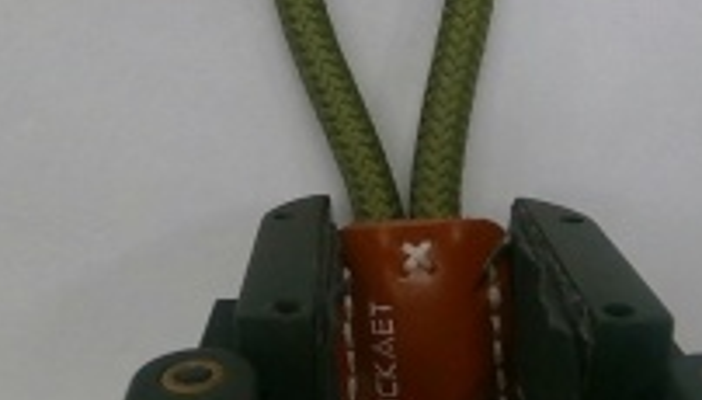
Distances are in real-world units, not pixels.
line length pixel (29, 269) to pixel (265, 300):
2.0 in.
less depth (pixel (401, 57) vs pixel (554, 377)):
Pixel (554, 377).
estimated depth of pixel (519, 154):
4.5 in.
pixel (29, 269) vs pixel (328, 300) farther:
Pixel (29, 269).
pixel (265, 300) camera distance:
3.0 in.
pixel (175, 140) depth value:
4.5 in.
